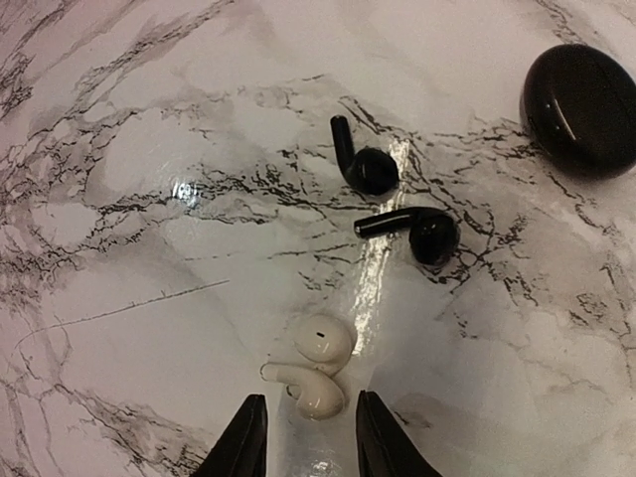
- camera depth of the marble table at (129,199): 143 millimetres
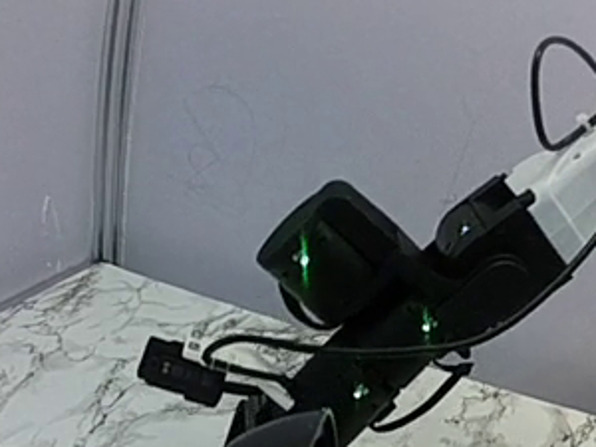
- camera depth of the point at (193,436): 556 millimetres
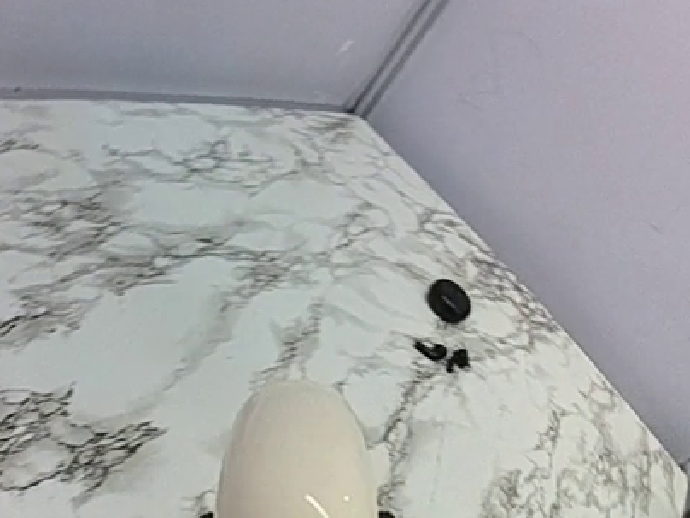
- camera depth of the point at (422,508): 371 millimetres
